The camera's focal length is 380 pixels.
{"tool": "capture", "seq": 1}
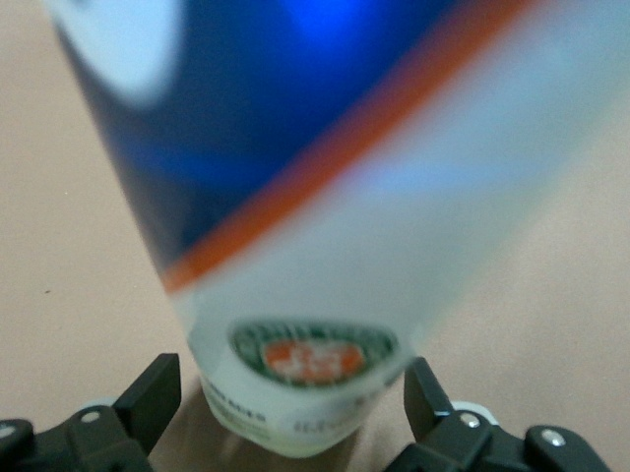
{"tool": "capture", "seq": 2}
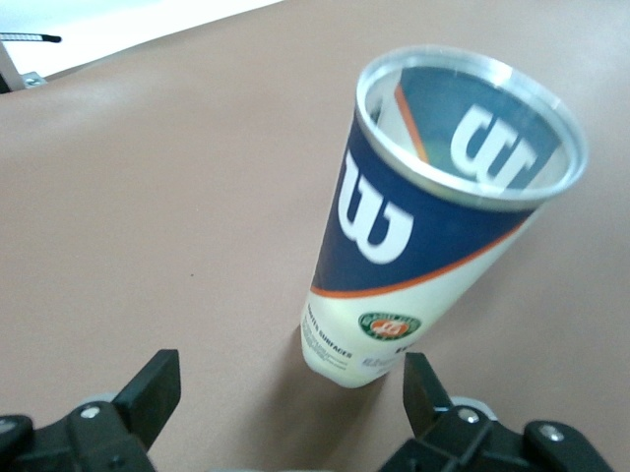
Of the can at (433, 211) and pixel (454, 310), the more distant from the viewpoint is pixel (454, 310).
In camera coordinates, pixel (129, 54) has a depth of four hundred sixty-five millimetres.
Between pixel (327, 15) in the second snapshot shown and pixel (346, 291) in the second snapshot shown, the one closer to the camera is pixel (346, 291) in the second snapshot shown.
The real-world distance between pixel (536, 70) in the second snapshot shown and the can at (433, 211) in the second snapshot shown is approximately six hundred sixteen millimetres.
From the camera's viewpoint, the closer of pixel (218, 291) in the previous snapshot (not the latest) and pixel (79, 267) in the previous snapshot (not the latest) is pixel (218, 291) in the previous snapshot (not the latest).
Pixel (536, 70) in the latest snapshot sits five hundred eighty-five millimetres from the camera.
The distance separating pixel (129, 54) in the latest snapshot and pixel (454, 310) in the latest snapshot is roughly four hundred seventy-three millimetres.
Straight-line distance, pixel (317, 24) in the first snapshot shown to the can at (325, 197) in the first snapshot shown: forty-two millimetres.
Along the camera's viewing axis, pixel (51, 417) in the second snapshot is two hundred thirty-six millimetres out.
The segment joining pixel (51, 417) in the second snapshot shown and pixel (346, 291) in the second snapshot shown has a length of two hundred nine millimetres.
